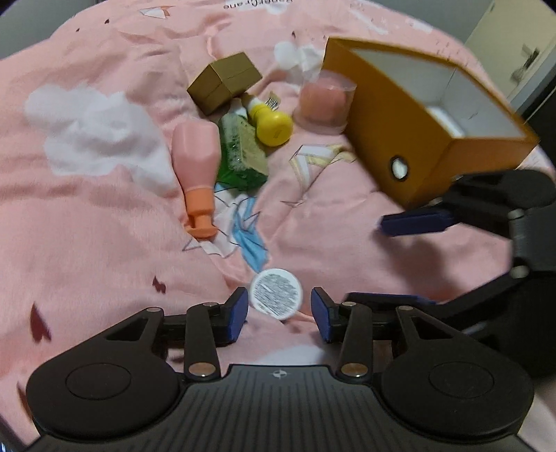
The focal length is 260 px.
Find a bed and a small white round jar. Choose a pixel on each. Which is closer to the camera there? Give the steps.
Bed: at (87, 226), depth ≈ 11.3 cm
Small white round jar: at (276, 293), depth ≈ 18.4 cm
Depths: 11.3 < 18.4
Closer to the camera: bed
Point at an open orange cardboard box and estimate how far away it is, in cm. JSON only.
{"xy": [410, 139], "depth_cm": 20.4}
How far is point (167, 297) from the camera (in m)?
0.124
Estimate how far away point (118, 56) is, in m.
0.180
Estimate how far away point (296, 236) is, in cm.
22.4
